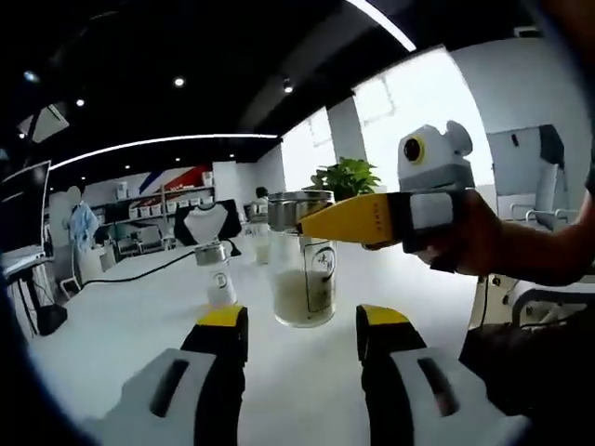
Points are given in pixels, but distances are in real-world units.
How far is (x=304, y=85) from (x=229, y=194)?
133.63 inches

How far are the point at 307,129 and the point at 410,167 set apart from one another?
3886 millimetres

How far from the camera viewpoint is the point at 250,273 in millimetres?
383

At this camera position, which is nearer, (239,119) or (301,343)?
(301,343)

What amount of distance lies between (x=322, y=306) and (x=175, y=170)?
5599 millimetres

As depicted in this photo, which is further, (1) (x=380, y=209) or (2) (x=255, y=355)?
(2) (x=255, y=355)

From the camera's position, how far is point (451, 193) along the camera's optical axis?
9.7 cm

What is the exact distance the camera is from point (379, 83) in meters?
2.159

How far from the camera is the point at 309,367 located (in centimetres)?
11.9

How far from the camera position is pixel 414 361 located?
0.048 metres

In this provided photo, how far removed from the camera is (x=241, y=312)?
10.1 cm

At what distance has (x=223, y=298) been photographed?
0.750 ft

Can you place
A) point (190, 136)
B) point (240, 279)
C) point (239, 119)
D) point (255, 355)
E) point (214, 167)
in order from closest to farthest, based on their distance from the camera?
point (255, 355) → point (240, 279) → point (190, 136) → point (239, 119) → point (214, 167)

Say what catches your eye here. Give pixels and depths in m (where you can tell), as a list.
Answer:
- smaller shaker (217, 274): 0.226 m
- bottle (302, 269): 0.108 m
- white tabletop (121, 317)
- lid (299, 208): 0.107 m

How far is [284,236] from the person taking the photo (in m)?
0.111

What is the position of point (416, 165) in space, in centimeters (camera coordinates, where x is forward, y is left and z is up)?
(15.1, -10.2, 5.2)

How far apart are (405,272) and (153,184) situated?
5587mm

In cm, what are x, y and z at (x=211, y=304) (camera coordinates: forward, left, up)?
(23.4, 13.0, -11.4)
